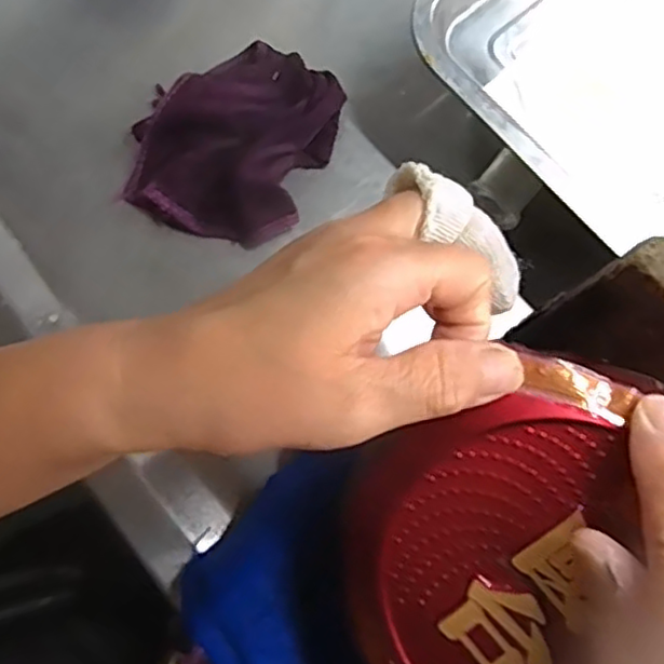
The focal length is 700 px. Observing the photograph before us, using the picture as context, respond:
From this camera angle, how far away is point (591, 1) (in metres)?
0.359

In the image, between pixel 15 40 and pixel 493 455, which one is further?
pixel 15 40

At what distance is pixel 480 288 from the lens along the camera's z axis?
235mm

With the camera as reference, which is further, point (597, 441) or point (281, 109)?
point (281, 109)

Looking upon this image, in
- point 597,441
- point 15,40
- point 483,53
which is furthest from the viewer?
point 15,40

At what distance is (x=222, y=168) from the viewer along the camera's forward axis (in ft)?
1.179

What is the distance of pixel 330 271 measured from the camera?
0.697 ft

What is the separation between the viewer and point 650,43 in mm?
360

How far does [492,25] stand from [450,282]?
190 mm

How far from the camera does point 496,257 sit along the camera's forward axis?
0.255 metres

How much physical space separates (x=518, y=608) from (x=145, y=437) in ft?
0.425

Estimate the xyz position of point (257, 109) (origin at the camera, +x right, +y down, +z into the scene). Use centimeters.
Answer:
(-4.0, -11.7, 35.3)

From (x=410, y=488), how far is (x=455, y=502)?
1.5cm

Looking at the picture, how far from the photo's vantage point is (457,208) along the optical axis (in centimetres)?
24.6

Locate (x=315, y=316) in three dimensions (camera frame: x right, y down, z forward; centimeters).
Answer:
(-0.6, -0.6, 20.7)

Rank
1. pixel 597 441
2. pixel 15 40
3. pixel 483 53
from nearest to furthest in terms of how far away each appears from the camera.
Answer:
pixel 597 441 < pixel 483 53 < pixel 15 40

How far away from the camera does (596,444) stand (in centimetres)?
23.0

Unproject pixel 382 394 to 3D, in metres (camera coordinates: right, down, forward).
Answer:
(0.014, 0.016, 0.206)

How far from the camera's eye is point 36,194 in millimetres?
357

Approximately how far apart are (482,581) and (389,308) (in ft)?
0.311

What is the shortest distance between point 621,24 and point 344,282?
0.254 m

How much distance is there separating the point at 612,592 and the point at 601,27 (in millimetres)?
280
